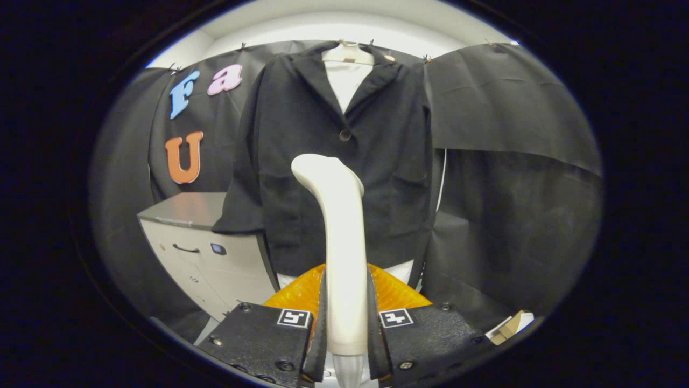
Q1. Work out how far the surface at (220, 261) is from the surface at (219, 236). In centimetres, please.
A1. 9.2 cm

Q2. the depth at the surface at (218, 257) (centimetres)?
A2. 32.6 cm

Q3. Quick one: depth of the surface at (232, 219) (centimetres)?
A3. 29.4 cm

Q4. Please compute the straight-line distance between the surface at (232, 219) and the surface at (245, 213). In centimetres, please.
A4. 3.3 cm

Q5. What depth would a depth sensor at the camera report for the surface at (219, 236) (centimetres)?
A5. 31.0 cm

Q6. Report the depth value at the surface at (220, 261). In centimetres, please.
A6. 33.1 cm

